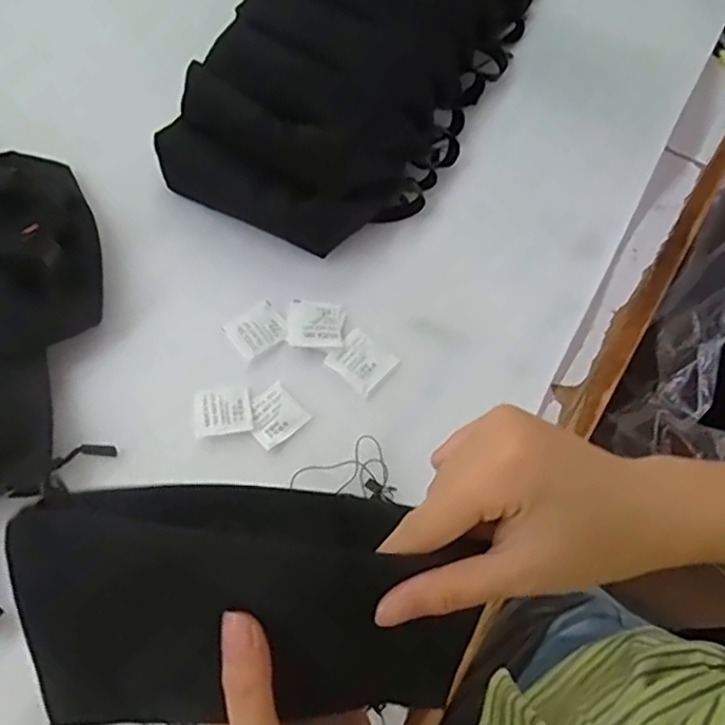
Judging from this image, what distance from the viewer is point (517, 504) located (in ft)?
0.825

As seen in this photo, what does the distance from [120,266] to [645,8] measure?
0.551 metres

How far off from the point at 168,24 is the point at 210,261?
11.27 inches

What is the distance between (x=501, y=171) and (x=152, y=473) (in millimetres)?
378

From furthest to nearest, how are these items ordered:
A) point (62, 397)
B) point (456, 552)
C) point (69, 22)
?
point (69, 22) → point (62, 397) → point (456, 552)

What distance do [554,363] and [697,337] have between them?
0.887 feet

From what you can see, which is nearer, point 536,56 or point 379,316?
point 379,316

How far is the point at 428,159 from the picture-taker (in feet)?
1.864

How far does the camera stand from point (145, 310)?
0.520 meters

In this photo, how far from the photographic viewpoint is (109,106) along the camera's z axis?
635 mm

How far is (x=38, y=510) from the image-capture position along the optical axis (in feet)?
0.798

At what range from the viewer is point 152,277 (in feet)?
1.734

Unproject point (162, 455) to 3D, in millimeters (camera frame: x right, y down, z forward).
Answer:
(-138, 64, 470)

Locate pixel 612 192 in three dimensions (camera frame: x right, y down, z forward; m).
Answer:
(0.214, -0.145, 0.581)

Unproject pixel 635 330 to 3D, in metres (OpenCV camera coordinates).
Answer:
(0.216, -0.025, 0.538)

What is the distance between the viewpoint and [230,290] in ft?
1.728

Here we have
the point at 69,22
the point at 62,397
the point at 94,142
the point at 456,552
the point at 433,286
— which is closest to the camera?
the point at 456,552

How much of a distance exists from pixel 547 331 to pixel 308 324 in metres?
0.183

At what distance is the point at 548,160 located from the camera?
1.965 ft

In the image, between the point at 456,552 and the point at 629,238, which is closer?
the point at 456,552

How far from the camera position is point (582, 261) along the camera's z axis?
54.7cm

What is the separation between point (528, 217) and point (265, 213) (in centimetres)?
21.9

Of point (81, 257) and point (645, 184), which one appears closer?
point (81, 257)
